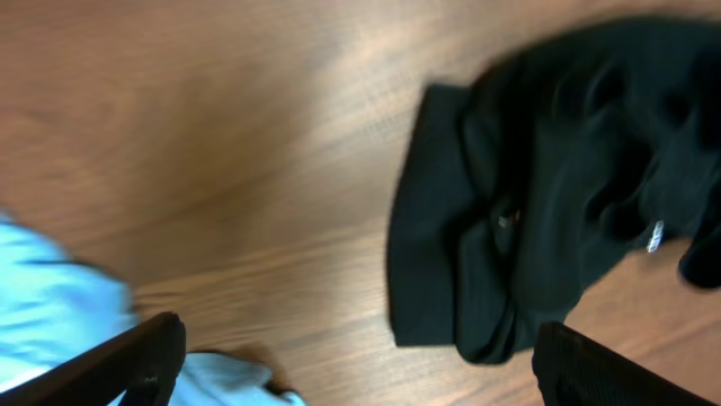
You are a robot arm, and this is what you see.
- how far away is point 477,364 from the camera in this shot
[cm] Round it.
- 28 centimeters
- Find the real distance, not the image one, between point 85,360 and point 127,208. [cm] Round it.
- 19 centimeters
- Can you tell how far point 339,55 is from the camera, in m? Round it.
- 0.23 meters
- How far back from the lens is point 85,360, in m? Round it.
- 0.07 meters
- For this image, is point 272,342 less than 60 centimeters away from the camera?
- Yes
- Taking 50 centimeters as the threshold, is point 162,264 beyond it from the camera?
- No
